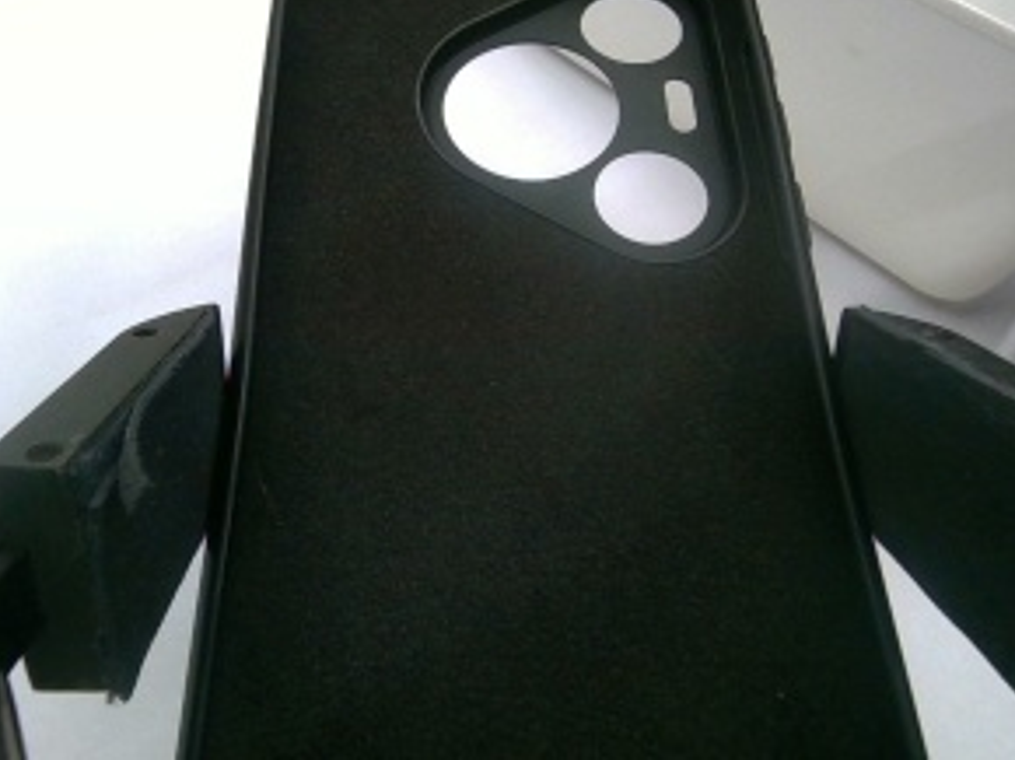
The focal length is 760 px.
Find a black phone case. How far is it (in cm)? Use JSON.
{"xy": [544, 558], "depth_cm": 8.2}
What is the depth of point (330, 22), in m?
0.117
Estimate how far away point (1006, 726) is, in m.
0.185
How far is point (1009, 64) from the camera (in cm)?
22.3
